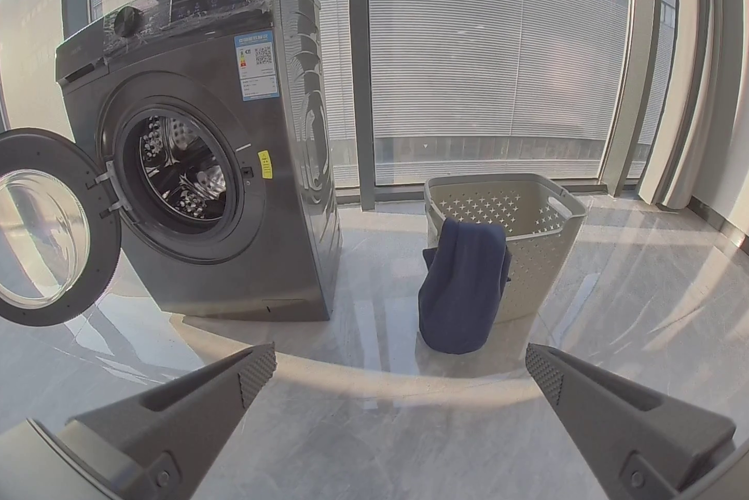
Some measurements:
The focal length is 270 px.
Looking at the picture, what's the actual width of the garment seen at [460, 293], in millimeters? 173 millimeters
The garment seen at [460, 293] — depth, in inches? 21.2 inches
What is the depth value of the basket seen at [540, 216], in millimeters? 757 millimeters
